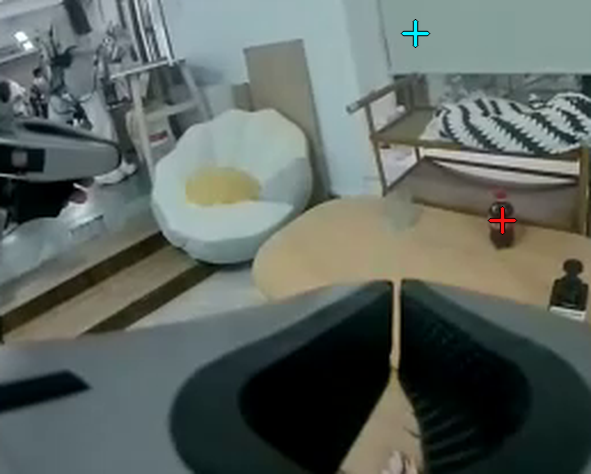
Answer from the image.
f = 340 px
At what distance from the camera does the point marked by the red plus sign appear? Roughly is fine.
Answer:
729 millimeters
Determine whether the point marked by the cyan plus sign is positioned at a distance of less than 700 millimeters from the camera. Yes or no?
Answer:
no
